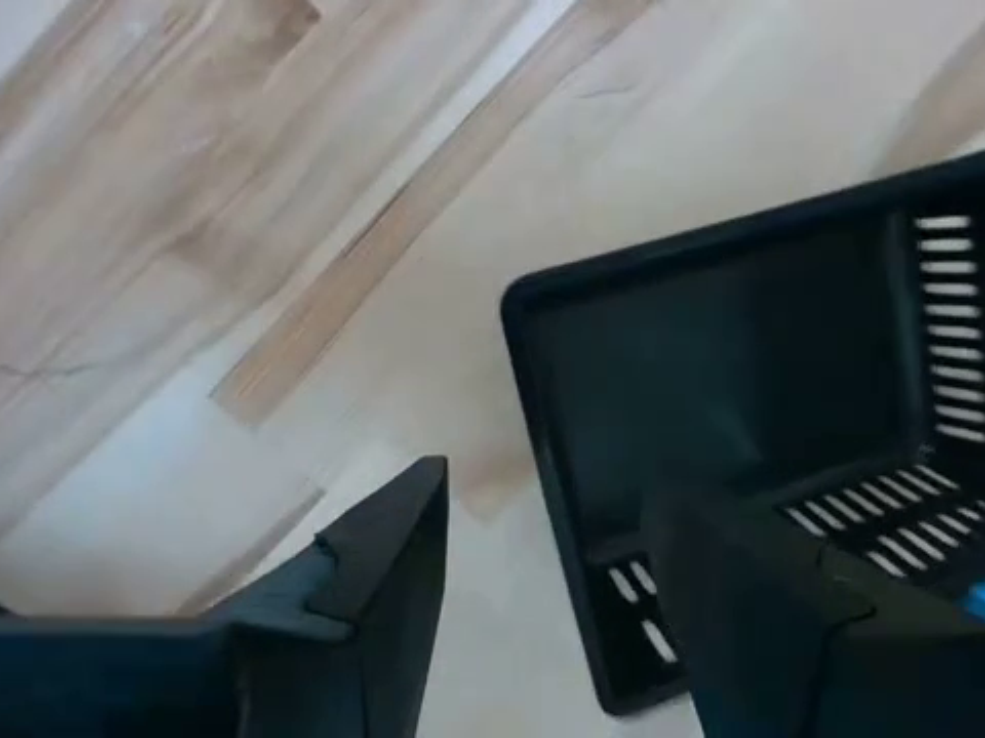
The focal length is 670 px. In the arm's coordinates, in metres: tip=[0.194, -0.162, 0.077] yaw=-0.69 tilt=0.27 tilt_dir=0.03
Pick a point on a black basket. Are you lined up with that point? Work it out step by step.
Black basket: at (828, 359)
Going straight down, the gripper lands at: (468, 384)
Offset right in the image ≈ 0.120 m
Offset up in the image ≈ 0.004 m
Image right, in the arm's axes = (cos(yaw), sin(yaw)) = (cos(-0.69), sin(-0.69)) = (0.771, -0.637)
Image up, in the arm's axes = (-sin(yaw), cos(yaw)) = (0.637, 0.771)
Move = offset right * image right + offset up * image up = 0.120 * (0.771, -0.637) + 0.004 * (0.637, 0.771) = (0.095, -0.073) m
New position = tip + move = (0.194, -0.162) + (0.095, -0.073) = (0.289, -0.235) m
Length of the move = sqrt(0.095^2 + (-0.073)^2) = 0.120 m
Lined up (within 0.02 m)? 0.120 >= 0.02, so no
